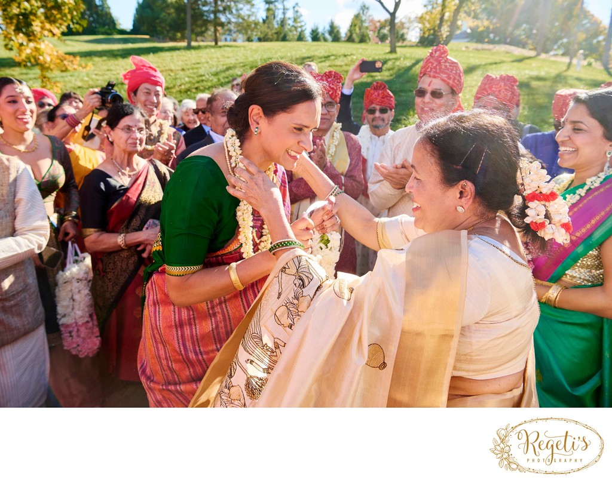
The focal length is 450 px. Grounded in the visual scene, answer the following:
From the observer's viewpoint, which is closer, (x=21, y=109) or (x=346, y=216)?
(x=346, y=216)

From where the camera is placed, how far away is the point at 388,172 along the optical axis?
2469 mm

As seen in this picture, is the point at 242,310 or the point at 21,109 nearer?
the point at 242,310

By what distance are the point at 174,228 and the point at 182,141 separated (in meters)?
2.51

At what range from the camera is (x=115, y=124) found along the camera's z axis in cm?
291

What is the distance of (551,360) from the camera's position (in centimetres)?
230

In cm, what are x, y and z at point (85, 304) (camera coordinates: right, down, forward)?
(-138, 39, 279)

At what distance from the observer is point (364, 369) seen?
4.78 feet

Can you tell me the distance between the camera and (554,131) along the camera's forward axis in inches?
131

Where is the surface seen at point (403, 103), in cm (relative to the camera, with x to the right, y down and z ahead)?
(73, -104, 336)

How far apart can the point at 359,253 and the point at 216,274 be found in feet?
7.23

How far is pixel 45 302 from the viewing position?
2754 millimetres

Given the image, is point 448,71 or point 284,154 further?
point 448,71

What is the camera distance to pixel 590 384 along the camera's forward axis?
2.26 meters

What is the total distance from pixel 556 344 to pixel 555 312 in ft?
0.62

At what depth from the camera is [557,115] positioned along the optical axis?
312 centimetres

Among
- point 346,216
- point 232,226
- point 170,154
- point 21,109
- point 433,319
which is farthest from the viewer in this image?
point 170,154

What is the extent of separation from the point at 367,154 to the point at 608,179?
2104mm

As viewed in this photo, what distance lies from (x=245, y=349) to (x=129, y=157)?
1896 millimetres

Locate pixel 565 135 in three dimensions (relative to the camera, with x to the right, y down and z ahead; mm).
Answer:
(1308, -537, 2250)

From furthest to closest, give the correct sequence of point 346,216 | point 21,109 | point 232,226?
point 21,109 → point 346,216 → point 232,226

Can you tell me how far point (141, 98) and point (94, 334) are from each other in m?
1.87

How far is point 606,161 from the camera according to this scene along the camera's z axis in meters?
2.22
